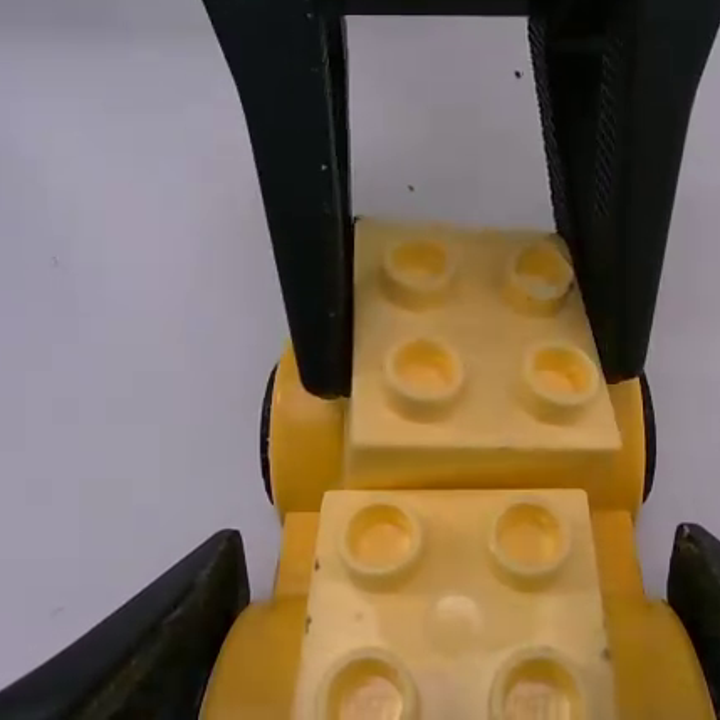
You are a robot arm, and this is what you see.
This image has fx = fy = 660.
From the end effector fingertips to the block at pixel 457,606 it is 27 mm.
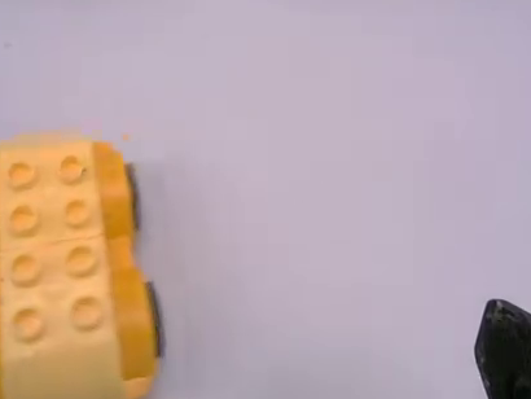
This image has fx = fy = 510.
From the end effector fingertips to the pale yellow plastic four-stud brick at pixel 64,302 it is 72 mm.
